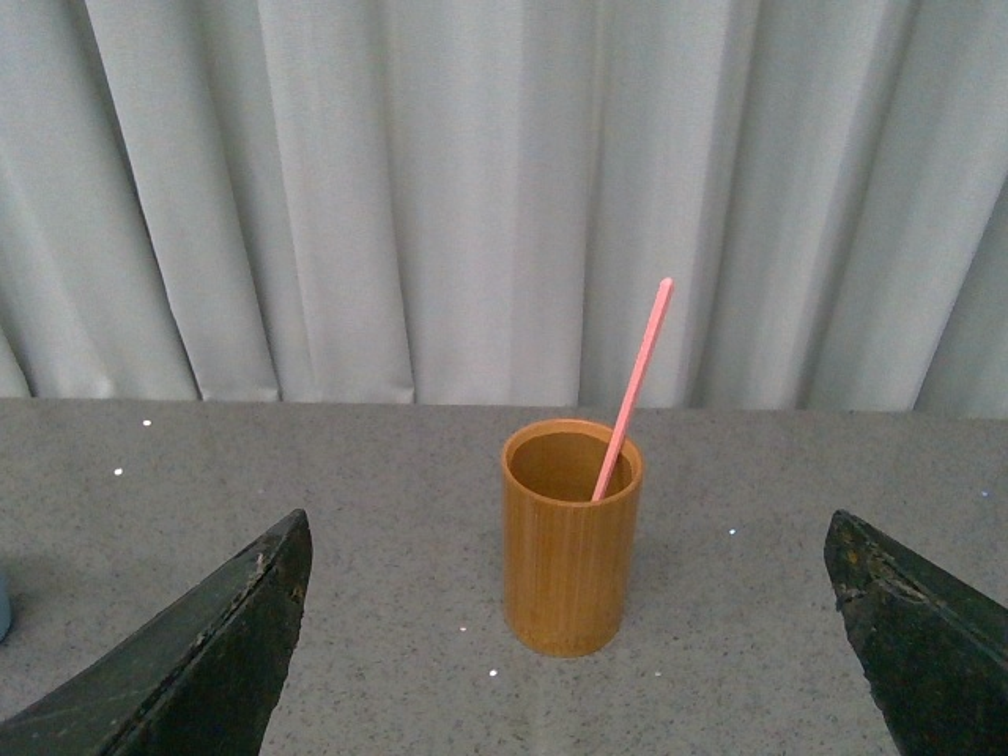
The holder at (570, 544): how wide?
Best guess: 7.6 cm.

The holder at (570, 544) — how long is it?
14.8 cm or so.

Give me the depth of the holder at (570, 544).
Estimated at 34.7 cm.

